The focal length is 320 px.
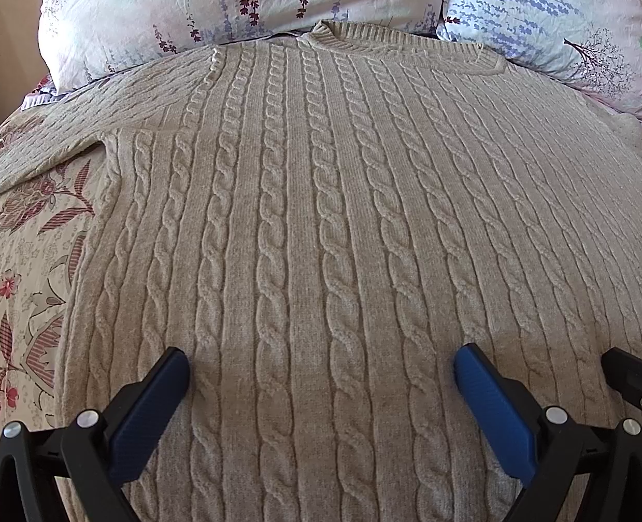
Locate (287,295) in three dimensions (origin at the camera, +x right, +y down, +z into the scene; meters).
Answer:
(-0.013, 0.013, 0.123)

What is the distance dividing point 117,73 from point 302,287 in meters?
0.387

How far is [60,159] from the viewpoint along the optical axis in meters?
0.192

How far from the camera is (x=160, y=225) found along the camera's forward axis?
0.145 meters

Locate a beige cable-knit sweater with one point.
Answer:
(325, 214)

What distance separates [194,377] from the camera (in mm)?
106

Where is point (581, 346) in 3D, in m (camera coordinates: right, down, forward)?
(0.118, 0.038, 0.104)

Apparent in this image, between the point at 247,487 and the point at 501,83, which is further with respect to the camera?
the point at 501,83

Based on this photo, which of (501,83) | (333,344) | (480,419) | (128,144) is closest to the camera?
(480,419)

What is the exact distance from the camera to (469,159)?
0.172 metres

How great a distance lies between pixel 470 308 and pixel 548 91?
319 millimetres

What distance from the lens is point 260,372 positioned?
0.347 feet

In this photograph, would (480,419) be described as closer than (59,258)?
Yes

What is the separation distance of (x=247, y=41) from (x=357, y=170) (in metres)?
0.242

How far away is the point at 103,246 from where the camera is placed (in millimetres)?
135

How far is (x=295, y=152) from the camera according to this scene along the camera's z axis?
172mm

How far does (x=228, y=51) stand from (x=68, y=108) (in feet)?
0.718

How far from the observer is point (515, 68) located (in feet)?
0.901
